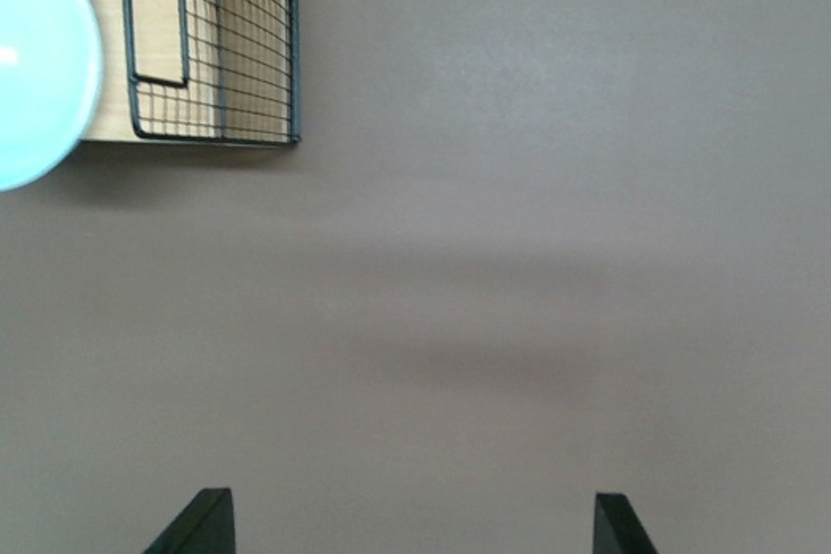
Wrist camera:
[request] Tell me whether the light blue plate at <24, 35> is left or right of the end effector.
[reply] Left, I think.
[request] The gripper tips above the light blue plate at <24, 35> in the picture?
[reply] No.
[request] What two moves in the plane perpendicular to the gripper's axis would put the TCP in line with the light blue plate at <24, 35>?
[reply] Shift 26.9 cm to the left and 19.3 cm up.
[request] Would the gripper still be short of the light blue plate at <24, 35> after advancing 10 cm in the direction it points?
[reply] yes
